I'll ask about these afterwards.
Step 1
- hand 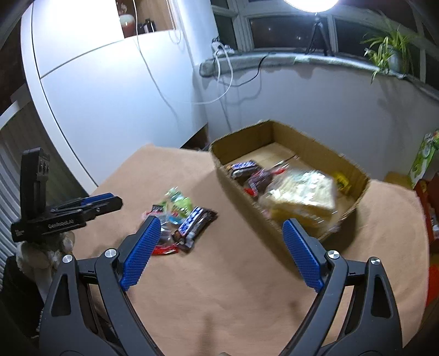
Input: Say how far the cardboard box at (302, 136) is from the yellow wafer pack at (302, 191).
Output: approx. 16.0 cm
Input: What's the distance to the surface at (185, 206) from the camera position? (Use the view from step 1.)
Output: approx. 28.1 cm
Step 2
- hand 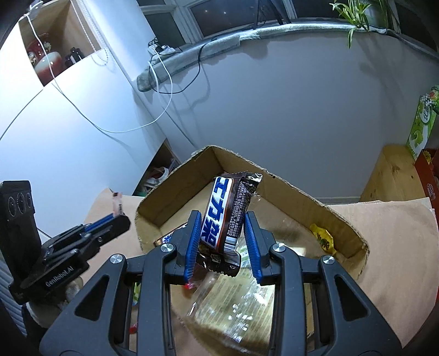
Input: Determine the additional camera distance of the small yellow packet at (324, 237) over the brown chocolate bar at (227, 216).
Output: approx. 3.6 cm
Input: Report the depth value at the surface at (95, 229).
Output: approx. 12.2 cm
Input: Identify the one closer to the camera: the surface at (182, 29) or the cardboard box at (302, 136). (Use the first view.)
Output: the cardboard box at (302, 136)
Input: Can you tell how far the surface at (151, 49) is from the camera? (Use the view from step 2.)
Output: approx. 58.0 cm
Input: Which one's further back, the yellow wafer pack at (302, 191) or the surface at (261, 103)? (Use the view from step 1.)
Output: the surface at (261, 103)
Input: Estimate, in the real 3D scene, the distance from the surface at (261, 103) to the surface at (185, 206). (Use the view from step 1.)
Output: approx. 56.8 cm
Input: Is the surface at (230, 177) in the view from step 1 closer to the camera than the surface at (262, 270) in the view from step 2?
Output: no
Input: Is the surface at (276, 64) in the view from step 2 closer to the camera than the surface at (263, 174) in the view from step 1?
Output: no
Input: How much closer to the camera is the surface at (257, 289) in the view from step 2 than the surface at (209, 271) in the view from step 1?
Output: 9.1 cm
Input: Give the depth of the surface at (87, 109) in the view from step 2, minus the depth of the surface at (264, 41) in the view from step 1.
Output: -63.9 cm
